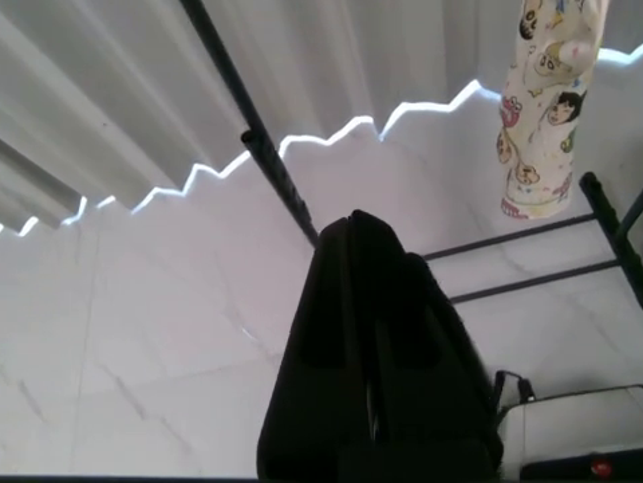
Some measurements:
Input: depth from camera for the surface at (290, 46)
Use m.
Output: 1.14 metres.
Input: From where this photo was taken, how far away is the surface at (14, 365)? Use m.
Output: 1.41 metres.
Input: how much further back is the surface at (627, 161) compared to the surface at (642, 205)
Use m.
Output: 0.24 metres.
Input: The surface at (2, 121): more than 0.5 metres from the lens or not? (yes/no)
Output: Yes.
